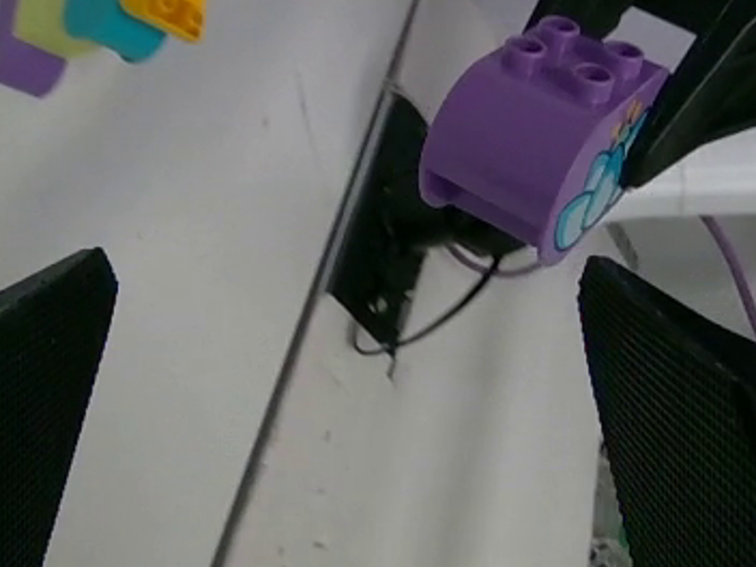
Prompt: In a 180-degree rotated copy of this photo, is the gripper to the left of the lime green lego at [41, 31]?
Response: yes

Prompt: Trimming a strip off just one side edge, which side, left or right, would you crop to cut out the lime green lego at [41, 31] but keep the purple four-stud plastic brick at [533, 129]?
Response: left

